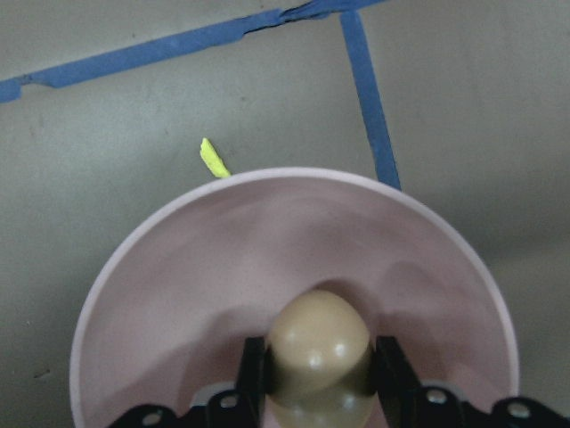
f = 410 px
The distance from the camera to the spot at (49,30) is 18.1 centimeters.
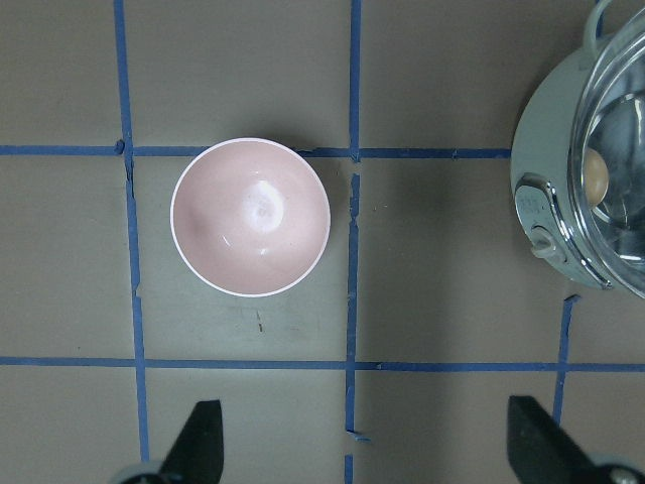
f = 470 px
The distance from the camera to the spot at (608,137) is 44.0 centimeters.
